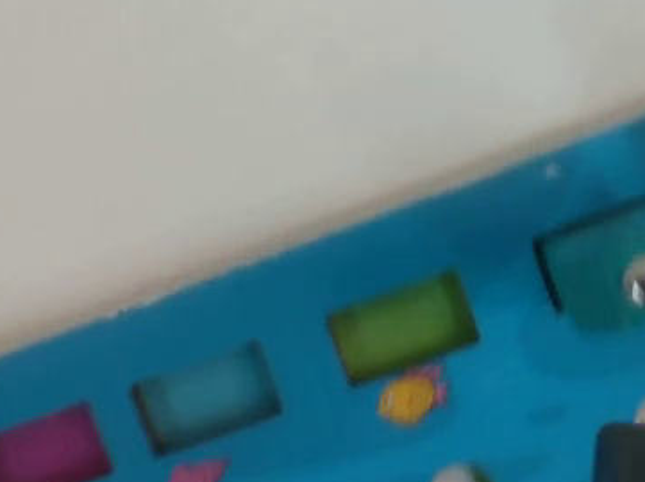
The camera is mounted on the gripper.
board pixel = column 277, row 429
